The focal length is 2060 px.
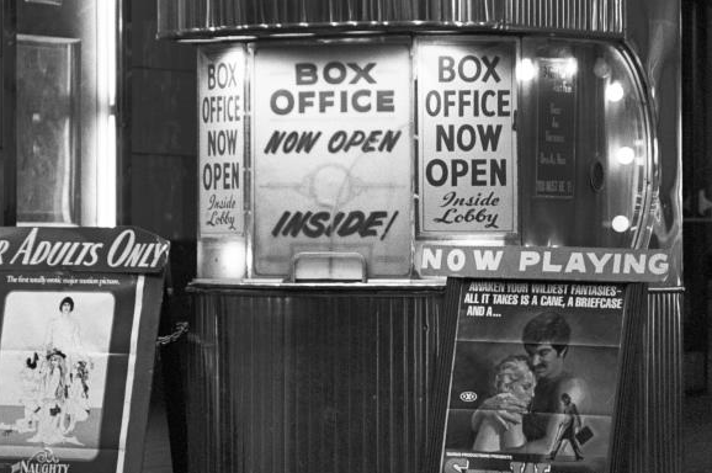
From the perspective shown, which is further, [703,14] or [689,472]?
[703,14]

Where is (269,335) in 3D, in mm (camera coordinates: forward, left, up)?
(8753, 370, -422)

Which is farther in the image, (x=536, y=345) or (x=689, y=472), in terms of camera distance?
(x=689, y=472)

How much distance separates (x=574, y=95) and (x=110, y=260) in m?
2.16

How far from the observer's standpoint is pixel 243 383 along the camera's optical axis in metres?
8.82

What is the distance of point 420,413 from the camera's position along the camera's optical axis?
337 inches

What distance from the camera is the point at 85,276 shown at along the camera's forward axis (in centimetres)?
900

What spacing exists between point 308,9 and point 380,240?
1026 mm

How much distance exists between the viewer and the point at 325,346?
8.64m

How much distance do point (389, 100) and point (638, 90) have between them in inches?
50.0

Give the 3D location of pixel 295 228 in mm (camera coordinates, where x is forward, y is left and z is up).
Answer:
(8859, 262, 34)

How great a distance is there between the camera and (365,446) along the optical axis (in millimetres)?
8618

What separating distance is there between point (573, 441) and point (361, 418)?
3.13ft

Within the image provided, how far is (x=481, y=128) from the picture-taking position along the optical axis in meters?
8.76

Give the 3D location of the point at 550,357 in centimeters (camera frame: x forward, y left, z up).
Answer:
(827, -78, -49)

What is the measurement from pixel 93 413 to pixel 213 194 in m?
1.11

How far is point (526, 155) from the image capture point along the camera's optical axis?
8.79 metres

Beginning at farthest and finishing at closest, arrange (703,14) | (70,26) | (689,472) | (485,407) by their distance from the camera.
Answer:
(703,14)
(70,26)
(689,472)
(485,407)

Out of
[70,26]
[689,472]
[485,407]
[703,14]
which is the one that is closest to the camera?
[485,407]

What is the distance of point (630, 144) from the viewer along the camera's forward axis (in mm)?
9360

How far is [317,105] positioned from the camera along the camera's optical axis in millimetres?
8809

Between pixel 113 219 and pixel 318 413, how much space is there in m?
7.11

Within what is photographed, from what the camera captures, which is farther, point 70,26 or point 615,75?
point 70,26
